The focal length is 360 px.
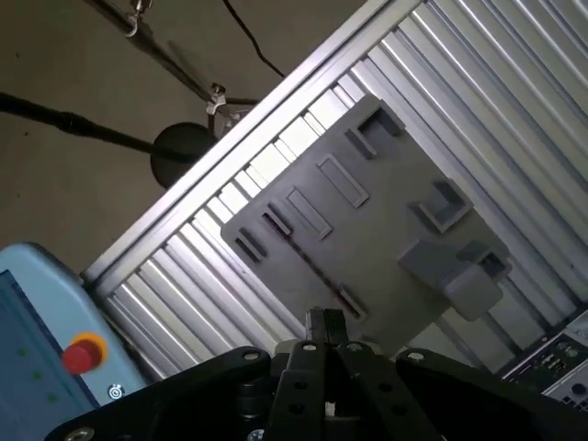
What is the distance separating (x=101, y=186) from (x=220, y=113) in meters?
0.51

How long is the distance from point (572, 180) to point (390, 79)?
0.682 feet

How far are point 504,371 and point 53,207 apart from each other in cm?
129.4

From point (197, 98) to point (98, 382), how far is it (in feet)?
3.16

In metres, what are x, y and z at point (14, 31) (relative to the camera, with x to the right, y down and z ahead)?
(-0.873, -0.599, 1.121)

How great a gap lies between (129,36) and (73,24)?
0.93 meters

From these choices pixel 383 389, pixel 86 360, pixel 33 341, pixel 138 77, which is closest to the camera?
pixel 383 389

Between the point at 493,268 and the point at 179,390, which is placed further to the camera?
the point at 493,268

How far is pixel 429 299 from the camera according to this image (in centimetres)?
37.0

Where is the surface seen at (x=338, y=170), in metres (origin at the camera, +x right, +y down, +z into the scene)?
(0.043, -0.052, 0.352)

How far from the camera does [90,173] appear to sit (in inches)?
45.42

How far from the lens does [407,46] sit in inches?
13.92

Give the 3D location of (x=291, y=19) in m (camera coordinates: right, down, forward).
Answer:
(-0.009, -0.620, 1.093)

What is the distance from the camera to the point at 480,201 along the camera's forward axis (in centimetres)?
36.3

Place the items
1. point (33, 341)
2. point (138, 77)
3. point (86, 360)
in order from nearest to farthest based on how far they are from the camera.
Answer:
point (86, 360) → point (33, 341) → point (138, 77)

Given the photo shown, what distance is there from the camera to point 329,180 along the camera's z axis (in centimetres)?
35.7

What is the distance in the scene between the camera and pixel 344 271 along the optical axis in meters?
0.37

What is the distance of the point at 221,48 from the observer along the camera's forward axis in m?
1.11

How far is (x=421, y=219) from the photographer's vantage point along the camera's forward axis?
357mm

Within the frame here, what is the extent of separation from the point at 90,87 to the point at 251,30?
539 mm

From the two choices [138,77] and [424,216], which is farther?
[138,77]

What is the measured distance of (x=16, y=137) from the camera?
1143 millimetres
